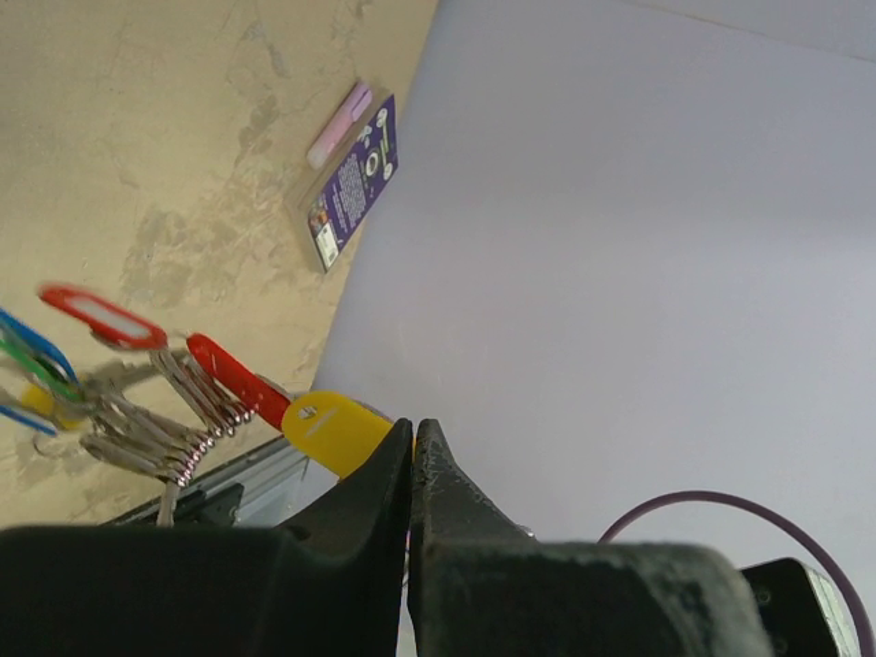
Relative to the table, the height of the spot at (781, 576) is 17 inches.
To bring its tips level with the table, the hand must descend 11 inches.
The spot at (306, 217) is 1 inch above the table.
